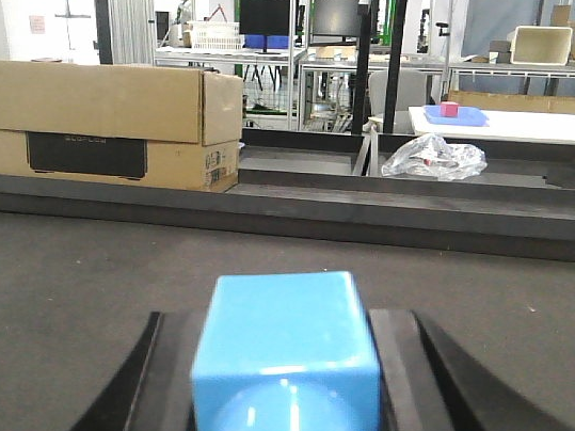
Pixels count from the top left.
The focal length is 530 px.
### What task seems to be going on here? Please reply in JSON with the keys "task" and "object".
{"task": "gripping or handling an object over a dark surface", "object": "bright blue block-like item"}

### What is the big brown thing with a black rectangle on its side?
A cardboard box

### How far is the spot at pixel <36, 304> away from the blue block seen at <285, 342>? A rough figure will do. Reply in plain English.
The blue block seen at <285, 342> lies at a distance from the spot at pixel <36, 304> of about 28 inches.

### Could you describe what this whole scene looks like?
The view looks across a dark, flat surface, with a bright blue object at the bottom between the dark fingers of a gripper. Further back is a dark raised ledge with a large cardboard box on the left and some crumpled clear plastic on the right. Behind that are metal racks and assorted items in what looks like a workshop or lab.

